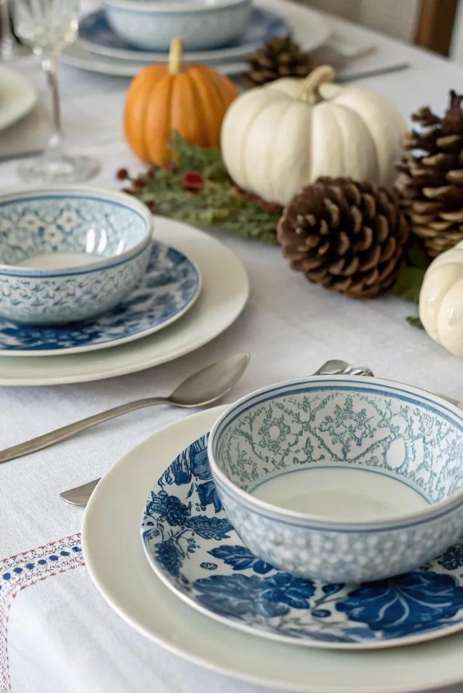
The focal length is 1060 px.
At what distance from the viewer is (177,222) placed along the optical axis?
0.83 meters

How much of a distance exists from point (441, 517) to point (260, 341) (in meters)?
0.31

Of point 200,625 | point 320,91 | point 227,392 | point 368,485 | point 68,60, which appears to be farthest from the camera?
point 68,60

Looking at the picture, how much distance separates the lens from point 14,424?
620 mm

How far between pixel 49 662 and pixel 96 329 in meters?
0.27

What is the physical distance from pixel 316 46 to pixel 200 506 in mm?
877

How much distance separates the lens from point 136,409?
2.03ft

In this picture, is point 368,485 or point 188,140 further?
point 188,140

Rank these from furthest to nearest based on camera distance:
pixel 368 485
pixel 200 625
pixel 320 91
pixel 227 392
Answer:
pixel 320 91 > pixel 227 392 > pixel 368 485 > pixel 200 625

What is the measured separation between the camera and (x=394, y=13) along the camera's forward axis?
1.63 m

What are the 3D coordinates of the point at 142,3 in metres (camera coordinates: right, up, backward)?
(-0.10, 0.39, -1.21)

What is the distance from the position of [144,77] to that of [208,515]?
0.62 metres

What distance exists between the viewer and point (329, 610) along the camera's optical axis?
0.43 meters

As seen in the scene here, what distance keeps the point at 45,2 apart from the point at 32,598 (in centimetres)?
67

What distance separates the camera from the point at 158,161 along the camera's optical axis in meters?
0.98

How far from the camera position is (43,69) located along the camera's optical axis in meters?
1.23

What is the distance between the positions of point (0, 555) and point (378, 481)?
0.18 m

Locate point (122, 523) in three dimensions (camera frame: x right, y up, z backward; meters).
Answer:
(-0.05, -0.08, -0.49)

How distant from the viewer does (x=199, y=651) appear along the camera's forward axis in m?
0.41

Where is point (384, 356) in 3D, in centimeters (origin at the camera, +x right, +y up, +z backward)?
(10, -1, -69)

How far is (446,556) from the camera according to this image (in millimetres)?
460

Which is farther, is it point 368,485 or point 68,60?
point 68,60

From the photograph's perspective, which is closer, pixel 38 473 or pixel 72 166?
pixel 38 473
